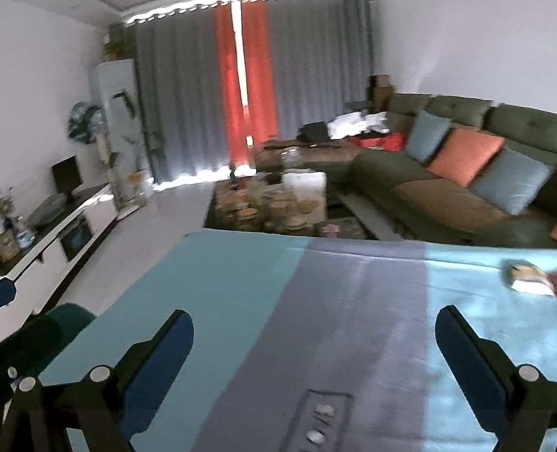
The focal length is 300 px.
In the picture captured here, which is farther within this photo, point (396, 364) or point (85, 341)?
point (85, 341)

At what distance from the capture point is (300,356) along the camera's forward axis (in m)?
0.26

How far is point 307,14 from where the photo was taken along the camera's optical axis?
3099mm

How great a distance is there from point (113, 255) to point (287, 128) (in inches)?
101.98

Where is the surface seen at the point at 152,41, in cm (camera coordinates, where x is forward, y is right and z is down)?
(304.0, -166.9, -231.8)

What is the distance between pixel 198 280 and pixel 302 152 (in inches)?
89.00

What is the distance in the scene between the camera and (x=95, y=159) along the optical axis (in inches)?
114.93

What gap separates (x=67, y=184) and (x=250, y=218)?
7.309 feet

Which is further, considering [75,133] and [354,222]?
[75,133]

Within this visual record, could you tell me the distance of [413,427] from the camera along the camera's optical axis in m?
0.17

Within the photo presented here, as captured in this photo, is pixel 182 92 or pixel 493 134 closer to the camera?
pixel 493 134

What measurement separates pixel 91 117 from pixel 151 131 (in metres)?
0.98

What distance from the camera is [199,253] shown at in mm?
457

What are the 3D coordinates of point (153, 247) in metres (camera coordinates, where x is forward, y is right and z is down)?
(2.276, -1.019, 0.168)

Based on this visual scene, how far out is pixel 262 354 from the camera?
26.7cm

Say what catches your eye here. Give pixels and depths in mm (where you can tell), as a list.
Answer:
- blue-and-grey table (359, 306): 308 mm
- dark green bin (63, 326)
- pale wrapper (527, 277): 273 mm

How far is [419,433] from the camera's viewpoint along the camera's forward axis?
0.17 metres

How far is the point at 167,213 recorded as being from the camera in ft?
9.66
